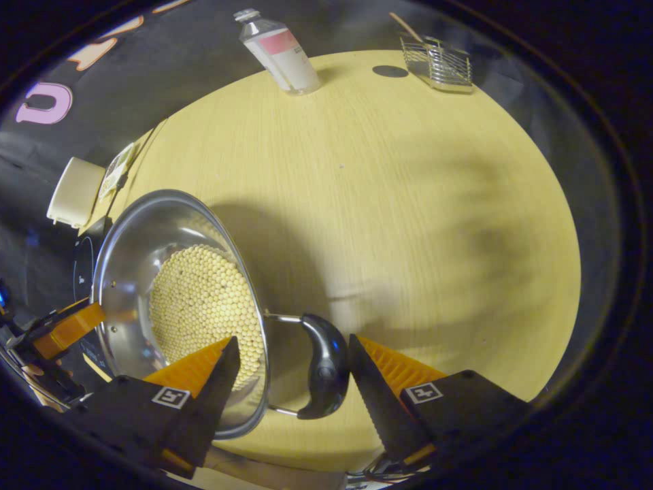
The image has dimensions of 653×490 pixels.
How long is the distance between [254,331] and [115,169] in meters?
0.625

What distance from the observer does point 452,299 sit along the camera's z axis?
0.514 ft

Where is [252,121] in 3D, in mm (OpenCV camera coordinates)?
(-99, -207, 259)

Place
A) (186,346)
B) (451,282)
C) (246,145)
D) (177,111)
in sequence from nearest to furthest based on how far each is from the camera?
(451,282) → (186,346) → (246,145) → (177,111)

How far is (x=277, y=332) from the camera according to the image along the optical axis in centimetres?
18.0

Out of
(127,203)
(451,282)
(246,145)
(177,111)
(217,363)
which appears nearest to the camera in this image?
(217,363)

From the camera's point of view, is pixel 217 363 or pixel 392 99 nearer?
pixel 217 363

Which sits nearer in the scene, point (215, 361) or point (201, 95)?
point (215, 361)

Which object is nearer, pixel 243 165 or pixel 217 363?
pixel 217 363

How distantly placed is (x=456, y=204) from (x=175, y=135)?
0.491 m

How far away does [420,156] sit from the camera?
0.191m

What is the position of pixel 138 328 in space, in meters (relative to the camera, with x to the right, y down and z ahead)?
(-0.271, 0.141, 0.210)

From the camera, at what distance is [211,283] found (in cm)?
20.9

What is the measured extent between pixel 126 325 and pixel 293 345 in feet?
0.867

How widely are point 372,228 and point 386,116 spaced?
0.162 meters

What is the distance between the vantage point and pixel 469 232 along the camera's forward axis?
6.52 inches

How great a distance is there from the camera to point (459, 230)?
0.168m

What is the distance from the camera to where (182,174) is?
0.269 metres

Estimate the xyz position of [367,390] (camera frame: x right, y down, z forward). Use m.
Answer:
(0.027, 0.089, 0.094)

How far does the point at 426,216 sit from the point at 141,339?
0.401 m

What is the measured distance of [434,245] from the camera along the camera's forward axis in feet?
0.560

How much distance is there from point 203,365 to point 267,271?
0.121 m

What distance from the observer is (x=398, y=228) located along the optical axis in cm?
18.1
